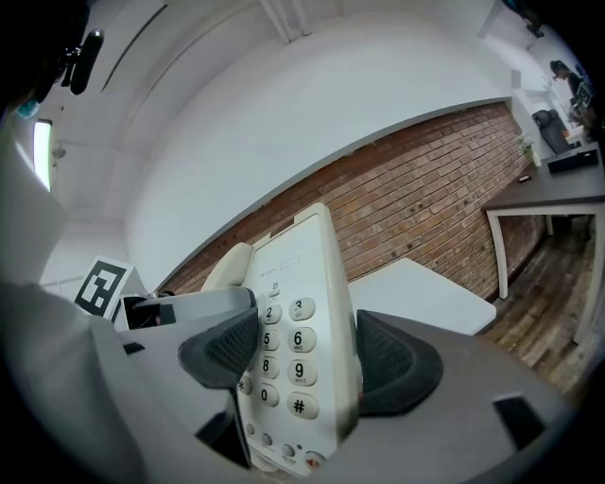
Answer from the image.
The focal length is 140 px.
The keypad at (293,346) and the point at (328,134): which of them is farther from the lens? Answer in a sentence.
Answer: The point at (328,134), it's more distant.
what depth is the point at (187,190) at
Measure in centimetres. Answer in a sentence.
Answer: The camera is 86.9 cm from the point at (187,190).
The point at (362,176) is how far from the camera? Measure in centimetres. Answer in a sentence.
Answer: The point at (362,176) sits about 78.0 cm away.
